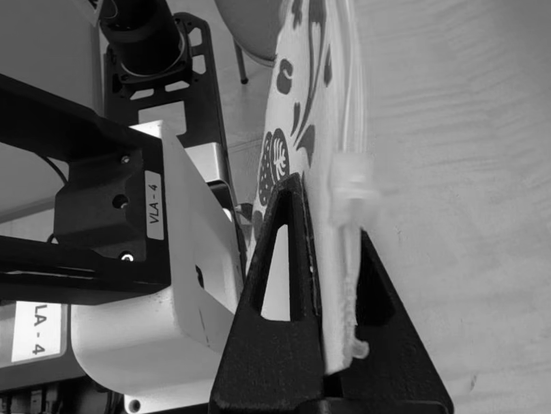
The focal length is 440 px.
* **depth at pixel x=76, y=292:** 20.2 cm
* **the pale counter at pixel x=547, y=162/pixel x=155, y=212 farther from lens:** the pale counter at pixel x=547, y=162
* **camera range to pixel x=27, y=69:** 105.7 cm
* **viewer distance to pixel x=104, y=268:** 20.4 cm
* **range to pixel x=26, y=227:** 142.8 cm
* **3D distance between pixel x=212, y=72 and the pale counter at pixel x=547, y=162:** 41.7 cm
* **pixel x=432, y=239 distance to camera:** 33.2 cm
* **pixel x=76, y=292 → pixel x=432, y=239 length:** 24.7 cm
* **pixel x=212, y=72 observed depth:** 59.1 cm
